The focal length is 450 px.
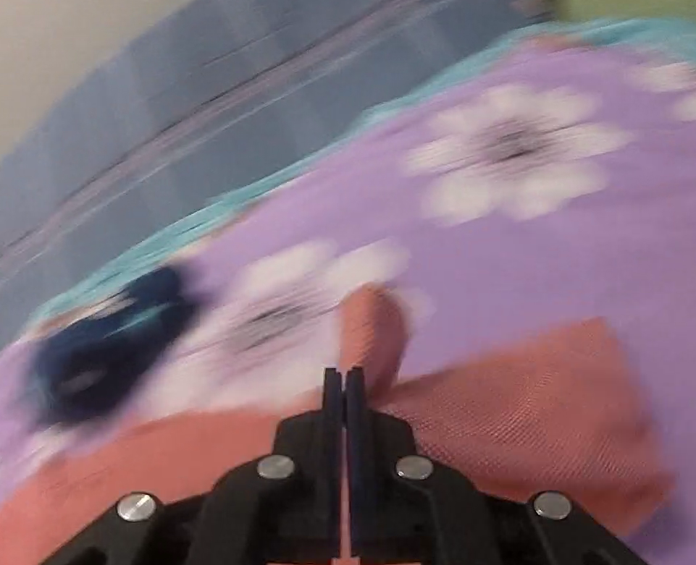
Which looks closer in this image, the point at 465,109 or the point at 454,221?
the point at 454,221

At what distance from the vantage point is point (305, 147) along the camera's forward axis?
0.827 meters

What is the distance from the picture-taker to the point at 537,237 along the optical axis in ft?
1.113

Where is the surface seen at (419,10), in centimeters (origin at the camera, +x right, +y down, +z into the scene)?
(15.3, -56.8, 80.1)

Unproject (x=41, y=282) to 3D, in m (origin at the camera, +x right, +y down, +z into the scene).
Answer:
(-0.684, 0.006, 0.828)

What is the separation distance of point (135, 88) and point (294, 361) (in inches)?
33.36

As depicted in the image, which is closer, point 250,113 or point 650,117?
point 650,117

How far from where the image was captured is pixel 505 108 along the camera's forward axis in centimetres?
50.1

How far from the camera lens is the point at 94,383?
36.9 centimetres

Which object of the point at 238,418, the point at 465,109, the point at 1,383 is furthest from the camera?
the point at 1,383

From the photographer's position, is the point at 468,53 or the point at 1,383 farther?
the point at 468,53

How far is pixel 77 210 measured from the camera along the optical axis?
2.775 feet

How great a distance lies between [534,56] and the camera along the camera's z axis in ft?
1.877

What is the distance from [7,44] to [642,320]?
1.483m

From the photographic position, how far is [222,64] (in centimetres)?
83.9

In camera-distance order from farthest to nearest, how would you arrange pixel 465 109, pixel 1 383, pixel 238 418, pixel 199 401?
pixel 1 383
pixel 465 109
pixel 199 401
pixel 238 418

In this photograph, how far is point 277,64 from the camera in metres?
0.840

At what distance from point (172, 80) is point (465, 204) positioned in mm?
740

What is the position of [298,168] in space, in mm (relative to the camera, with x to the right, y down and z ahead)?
(-91, -211, 804)

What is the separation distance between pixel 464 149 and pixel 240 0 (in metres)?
0.698

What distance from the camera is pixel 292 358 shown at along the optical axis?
1.017ft

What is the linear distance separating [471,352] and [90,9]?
1255mm

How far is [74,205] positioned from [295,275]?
724 mm
